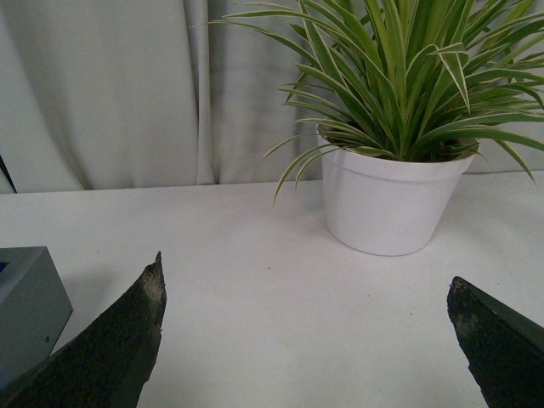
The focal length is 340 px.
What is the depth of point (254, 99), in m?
0.50
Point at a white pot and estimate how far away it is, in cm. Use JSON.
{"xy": [384, 204], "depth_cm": 36.4}
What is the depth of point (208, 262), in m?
0.40
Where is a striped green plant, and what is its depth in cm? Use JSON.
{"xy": [423, 76], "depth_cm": 30.9}
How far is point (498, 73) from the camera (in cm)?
29.5
